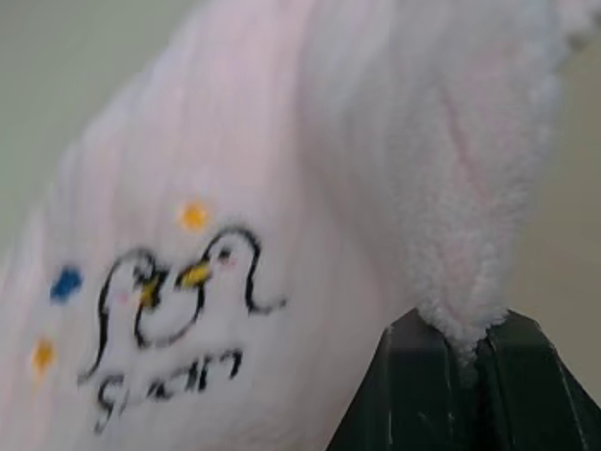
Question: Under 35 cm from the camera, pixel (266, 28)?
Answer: yep

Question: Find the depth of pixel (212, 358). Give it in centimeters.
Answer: 16.3

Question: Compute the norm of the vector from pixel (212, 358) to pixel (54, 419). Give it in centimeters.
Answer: 5.0

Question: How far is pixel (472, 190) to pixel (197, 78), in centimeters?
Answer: 15.6

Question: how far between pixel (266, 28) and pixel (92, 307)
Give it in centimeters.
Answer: 10.2

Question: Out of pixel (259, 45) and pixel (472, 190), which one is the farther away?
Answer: pixel (259, 45)

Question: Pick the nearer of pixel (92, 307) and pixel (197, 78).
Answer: pixel (92, 307)

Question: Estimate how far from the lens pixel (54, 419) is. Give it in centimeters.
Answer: 18.1

